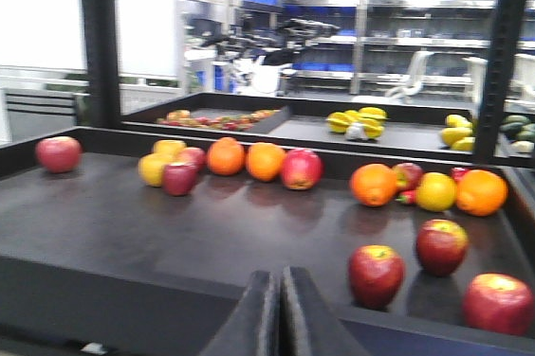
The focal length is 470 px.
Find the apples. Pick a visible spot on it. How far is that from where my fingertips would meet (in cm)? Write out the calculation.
Where the fingertips would meet: pixel (279, 303), depth ~ 12.0 cm
Apples: pixel (376, 275), depth ~ 60.0 cm
Ahead = object depth - fingertip depth = 60.0 - 12.0 = 48.0 cm
Right of the fingertips ~ 12.4 cm
Down from the fingertips ~ 8.3 cm
Distance = sqrt(ahead**2 + right**2 + down**2) = sqrt(48.0**2 + 12.4**2 + 8.3**2) = 50.3 cm
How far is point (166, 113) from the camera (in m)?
1.789
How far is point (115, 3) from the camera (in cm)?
131.8
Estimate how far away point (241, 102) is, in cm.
205.4
